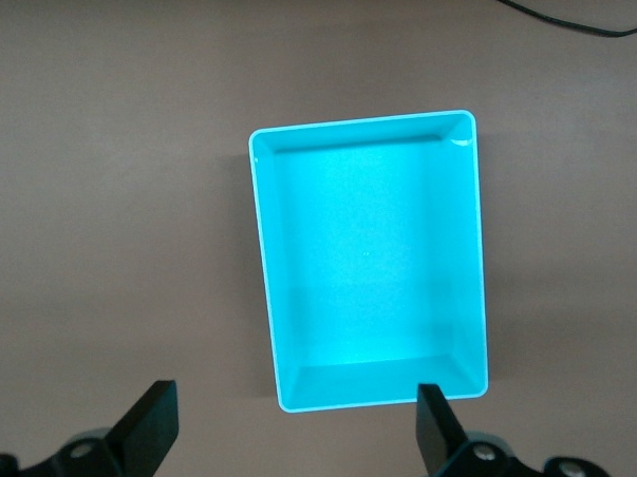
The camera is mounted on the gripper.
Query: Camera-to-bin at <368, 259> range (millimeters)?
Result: 495mm
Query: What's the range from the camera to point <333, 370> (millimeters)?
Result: 497mm
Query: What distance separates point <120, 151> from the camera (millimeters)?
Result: 491mm
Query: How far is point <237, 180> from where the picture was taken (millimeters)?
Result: 489mm
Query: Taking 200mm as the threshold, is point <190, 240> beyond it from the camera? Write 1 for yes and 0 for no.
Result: 1
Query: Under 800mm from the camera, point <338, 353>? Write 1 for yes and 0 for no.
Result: 1
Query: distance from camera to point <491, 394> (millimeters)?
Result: 508mm
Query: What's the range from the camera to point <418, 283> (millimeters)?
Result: 495mm
